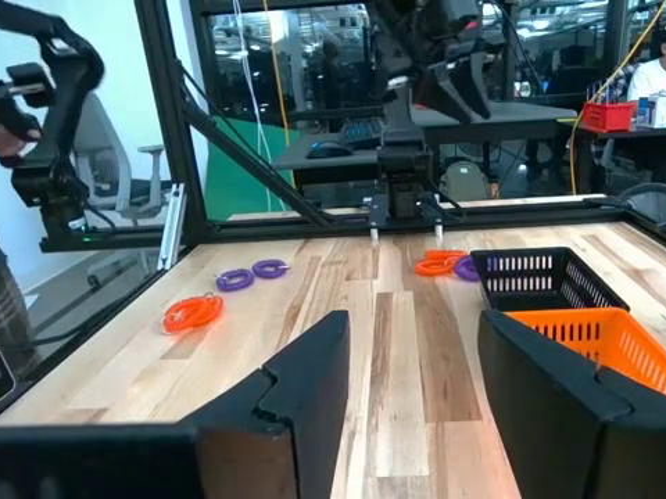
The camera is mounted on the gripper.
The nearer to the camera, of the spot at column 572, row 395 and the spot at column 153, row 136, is the spot at column 572, row 395.
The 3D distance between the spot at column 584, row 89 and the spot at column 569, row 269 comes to 322.8 centimetres.
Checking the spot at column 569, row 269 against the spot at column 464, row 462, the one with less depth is the spot at column 464, row 462.
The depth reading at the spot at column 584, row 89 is 305.7 centimetres.
